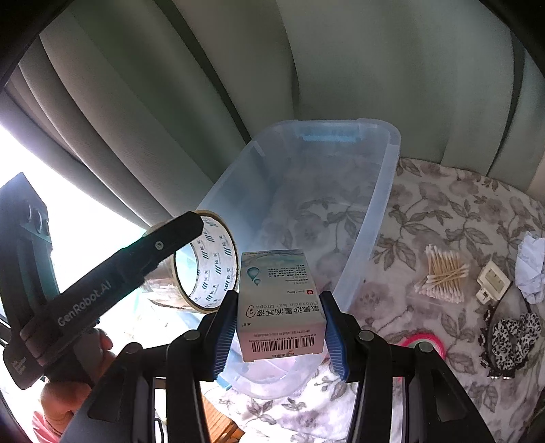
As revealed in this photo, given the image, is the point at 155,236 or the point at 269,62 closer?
the point at 155,236

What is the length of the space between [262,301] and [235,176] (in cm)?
21.5

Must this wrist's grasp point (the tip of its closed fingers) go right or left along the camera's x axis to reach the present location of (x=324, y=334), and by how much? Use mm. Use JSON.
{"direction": "right", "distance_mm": 24}

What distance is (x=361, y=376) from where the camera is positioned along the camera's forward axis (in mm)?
63

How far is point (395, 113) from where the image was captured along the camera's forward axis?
0.257 metres

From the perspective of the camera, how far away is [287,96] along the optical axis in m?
0.325

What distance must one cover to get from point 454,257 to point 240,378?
292 millimetres

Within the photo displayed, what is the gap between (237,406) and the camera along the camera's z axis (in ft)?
0.806

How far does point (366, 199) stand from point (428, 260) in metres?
0.163

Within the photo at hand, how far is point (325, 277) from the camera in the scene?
31.2 centimetres

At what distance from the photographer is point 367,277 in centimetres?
28.2

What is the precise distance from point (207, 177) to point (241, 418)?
1.278ft

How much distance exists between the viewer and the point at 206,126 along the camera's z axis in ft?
0.992

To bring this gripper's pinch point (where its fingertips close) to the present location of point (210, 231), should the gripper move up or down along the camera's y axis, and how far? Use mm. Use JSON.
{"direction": "up", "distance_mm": 45}

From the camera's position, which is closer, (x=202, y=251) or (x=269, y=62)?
(x=202, y=251)

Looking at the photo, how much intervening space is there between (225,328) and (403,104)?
371mm

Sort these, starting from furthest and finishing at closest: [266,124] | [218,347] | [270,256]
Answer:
1. [266,124]
2. [270,256]
3. [218,347]

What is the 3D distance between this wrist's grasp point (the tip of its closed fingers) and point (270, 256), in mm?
32

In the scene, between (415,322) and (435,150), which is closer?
(415,322)

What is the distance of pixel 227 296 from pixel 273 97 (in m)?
0.362

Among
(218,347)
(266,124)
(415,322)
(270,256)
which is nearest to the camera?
(218,347)

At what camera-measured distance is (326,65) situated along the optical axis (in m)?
0.232

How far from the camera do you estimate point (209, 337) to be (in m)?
0.078

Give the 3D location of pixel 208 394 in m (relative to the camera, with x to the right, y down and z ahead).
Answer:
(-0.117, 0.265, 0.274)

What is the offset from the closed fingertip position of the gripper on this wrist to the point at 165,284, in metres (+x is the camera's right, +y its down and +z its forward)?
(-0.082, -0.005, 0.006)

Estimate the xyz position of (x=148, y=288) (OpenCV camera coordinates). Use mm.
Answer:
(-105, 40, 146)

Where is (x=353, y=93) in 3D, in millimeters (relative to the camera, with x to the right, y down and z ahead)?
(125, -239, 261)
